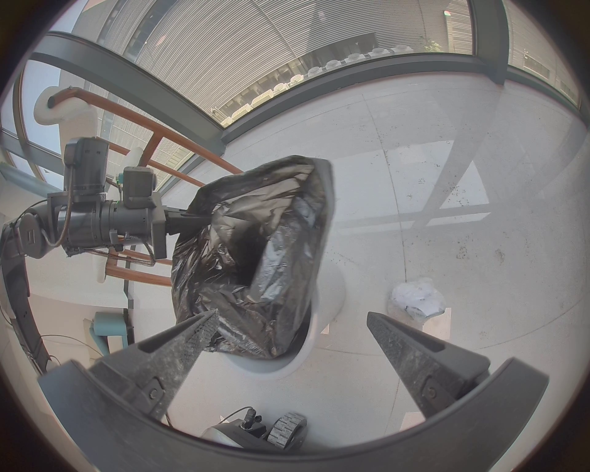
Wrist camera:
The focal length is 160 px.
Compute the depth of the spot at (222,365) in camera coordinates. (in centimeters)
51.1
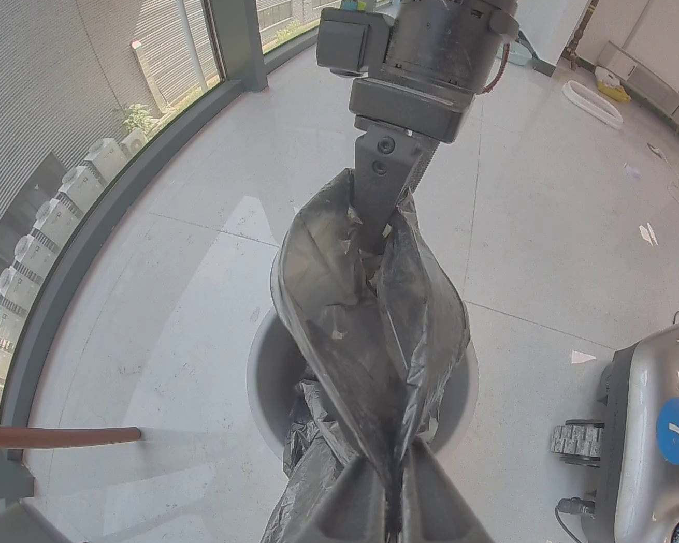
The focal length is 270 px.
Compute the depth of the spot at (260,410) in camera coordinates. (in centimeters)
23.3
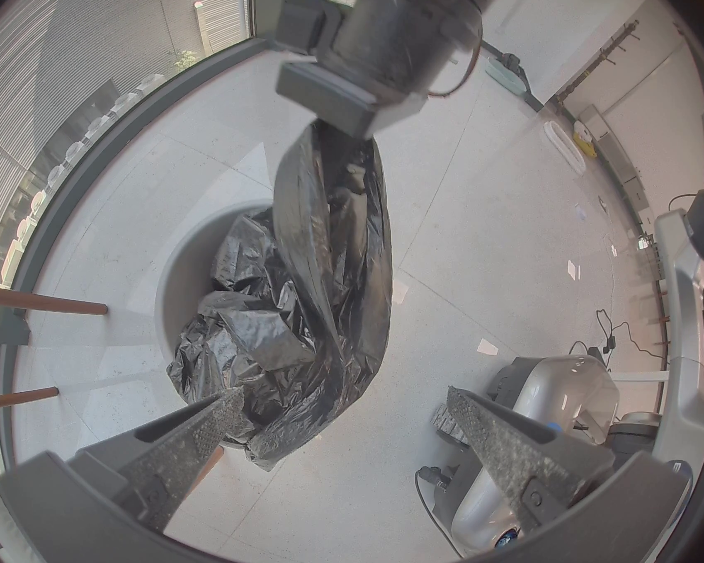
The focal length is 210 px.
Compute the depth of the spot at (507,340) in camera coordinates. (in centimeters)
54.3
